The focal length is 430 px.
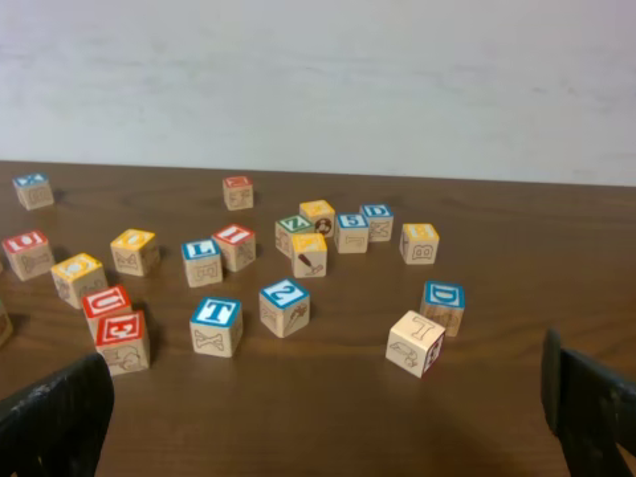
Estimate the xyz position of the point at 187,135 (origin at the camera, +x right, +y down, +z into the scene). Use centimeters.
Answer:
(-18.1, -14.3, 59.7)

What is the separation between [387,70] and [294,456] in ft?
1.539

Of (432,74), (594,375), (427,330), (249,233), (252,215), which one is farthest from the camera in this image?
(432,74)

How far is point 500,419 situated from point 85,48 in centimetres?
60.7

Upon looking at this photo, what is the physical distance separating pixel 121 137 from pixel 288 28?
27.3 centimetres

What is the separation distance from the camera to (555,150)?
610 mm

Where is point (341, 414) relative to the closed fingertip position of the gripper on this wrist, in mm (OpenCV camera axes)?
(14, 81, 188)

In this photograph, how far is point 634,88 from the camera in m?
0.568

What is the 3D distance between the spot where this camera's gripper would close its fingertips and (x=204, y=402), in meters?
0.220

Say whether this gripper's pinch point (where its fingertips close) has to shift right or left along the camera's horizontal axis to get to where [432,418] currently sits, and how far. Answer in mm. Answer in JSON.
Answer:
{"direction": "right", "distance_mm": 75}

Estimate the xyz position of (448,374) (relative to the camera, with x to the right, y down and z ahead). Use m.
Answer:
(0.096, 0.100, 0.316)

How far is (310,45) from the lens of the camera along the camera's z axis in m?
0.539

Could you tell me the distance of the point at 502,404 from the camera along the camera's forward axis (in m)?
0.294

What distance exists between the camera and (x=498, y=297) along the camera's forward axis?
0.396 meters

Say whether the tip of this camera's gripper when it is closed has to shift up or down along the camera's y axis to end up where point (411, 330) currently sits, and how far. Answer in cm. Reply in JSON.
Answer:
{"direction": "down", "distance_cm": 3.1}

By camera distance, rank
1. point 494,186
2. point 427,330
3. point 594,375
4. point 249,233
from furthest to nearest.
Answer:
point 494,186
point 249,233
point 427,330
point 594,375

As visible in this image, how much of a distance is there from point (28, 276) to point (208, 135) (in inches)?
11.62

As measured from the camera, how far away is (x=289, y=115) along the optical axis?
1.914 ft

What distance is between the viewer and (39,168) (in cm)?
59.7

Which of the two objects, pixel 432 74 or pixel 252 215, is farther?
pixel 432 74

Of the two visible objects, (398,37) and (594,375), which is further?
(398,37)

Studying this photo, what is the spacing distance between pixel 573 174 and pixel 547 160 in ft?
0.159

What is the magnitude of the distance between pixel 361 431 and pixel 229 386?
94 mm

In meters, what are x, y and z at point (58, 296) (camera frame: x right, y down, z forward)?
(-0.223, 0.050, 0.371)

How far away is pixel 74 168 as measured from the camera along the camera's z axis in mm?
602

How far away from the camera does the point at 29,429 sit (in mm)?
69

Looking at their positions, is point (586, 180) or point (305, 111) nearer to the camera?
point (305, 111)
